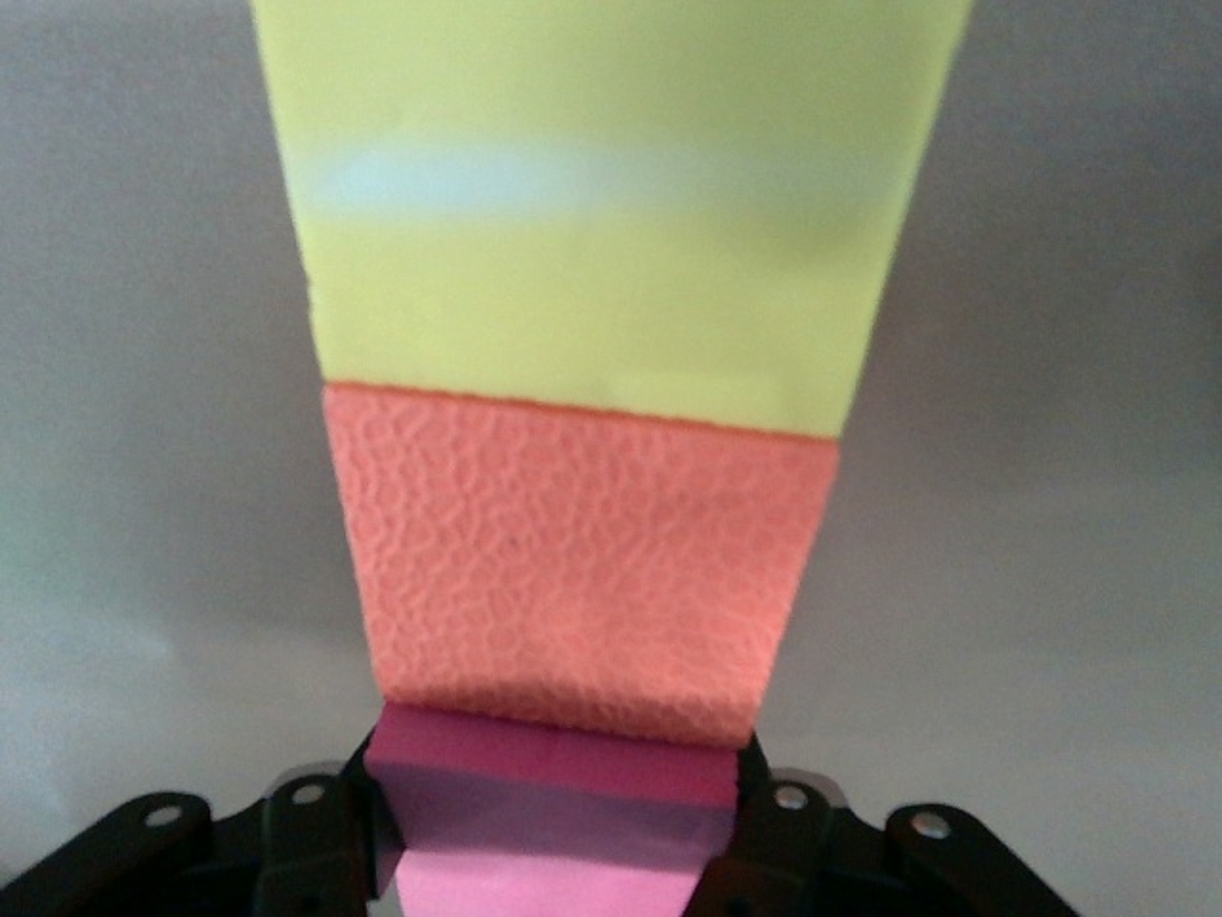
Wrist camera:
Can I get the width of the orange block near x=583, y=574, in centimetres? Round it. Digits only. 6
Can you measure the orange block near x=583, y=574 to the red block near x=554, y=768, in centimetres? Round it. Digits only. 3
